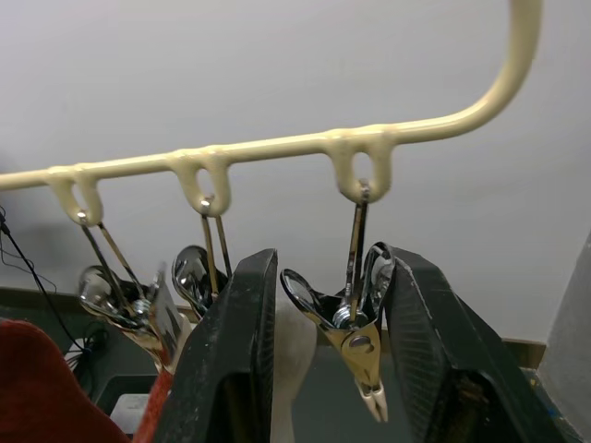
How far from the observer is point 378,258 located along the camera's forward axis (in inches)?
3.82

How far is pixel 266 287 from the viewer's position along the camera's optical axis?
0.08 metres

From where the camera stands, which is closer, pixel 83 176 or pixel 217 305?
pixel 217 305

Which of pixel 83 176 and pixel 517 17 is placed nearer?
pixel 517 17

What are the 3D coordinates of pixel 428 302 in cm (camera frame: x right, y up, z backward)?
(2.6, -1.6, -7.1)

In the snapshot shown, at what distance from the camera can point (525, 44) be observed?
0.06 meters

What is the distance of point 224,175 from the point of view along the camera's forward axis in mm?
102

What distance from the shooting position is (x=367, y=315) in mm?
98

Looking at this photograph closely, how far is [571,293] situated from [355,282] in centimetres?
89.0

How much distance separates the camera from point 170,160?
97 millimetres

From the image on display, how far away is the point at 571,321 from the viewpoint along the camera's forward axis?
2.543 feet

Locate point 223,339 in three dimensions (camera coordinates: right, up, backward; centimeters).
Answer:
(-1.3, -2.1, -6.4)

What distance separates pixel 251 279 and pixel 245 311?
0.035 feet

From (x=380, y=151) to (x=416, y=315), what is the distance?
38 mm

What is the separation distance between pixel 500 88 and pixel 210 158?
6.9cm

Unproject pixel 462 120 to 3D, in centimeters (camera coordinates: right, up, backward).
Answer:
(3.5, 2.1, -7.5)

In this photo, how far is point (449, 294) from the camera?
0.07 m

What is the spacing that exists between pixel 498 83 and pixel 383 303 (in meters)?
0.06

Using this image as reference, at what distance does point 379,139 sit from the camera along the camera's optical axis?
8.5 cm
